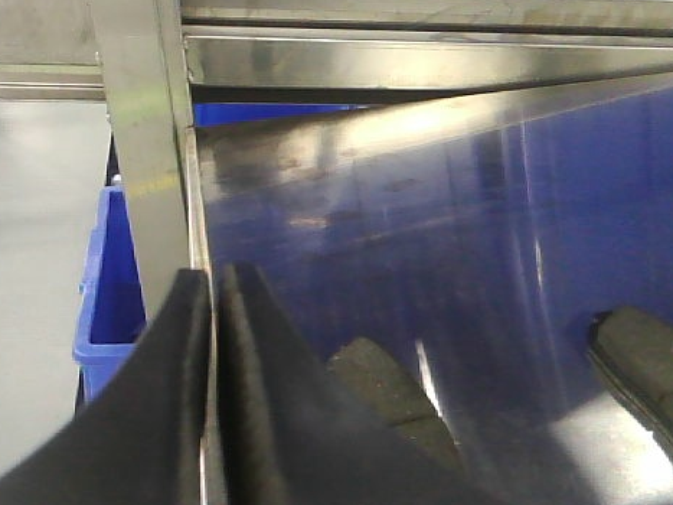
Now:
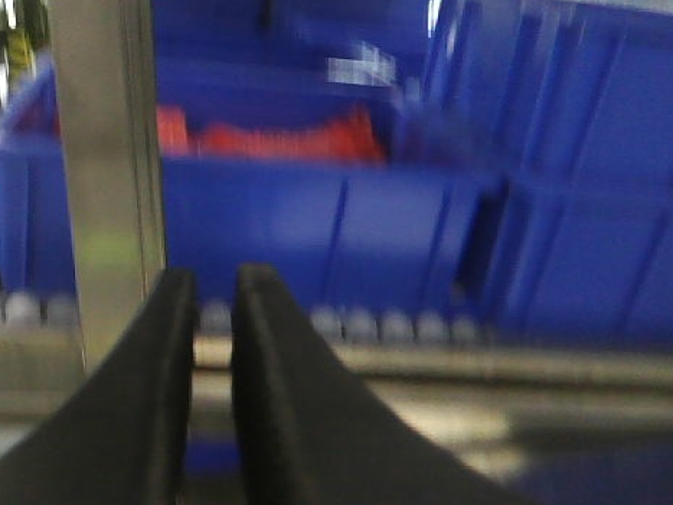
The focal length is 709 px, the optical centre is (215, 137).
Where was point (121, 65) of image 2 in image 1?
out of view
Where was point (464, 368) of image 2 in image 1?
[492, 14]
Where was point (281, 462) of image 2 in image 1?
on the gripper
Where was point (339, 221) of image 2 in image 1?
out of view
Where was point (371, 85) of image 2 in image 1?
out of view
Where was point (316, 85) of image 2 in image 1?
out of view
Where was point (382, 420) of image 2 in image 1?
on the gripper
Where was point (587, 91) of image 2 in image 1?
out of view
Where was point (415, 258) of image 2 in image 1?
out of view
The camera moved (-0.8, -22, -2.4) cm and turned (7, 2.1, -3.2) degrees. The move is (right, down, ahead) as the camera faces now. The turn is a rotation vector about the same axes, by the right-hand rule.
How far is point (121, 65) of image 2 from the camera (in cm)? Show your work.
Match in image 1: out of view, so can't triangulate
Depth ≈ 46.6 cm
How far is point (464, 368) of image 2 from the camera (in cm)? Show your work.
Match in image 1: (492, 14)
Lens distortion: small
With the camera's turn undone = (492, 14) rotated by (-7, -2.1, 3.2) degrees = (463, 117)
Shift in y = 117 − 368 = -251 px
Pixels from centre = 117 − 137 = -20 px
Depth = (focal length × move down − pixels from centre × move ahead) / shift = (709 × (-22) − (-20) × (-2.4)) / (-251) = (-15598 − 48) / (-251) = -15646 / (-251) = 62.3 cm
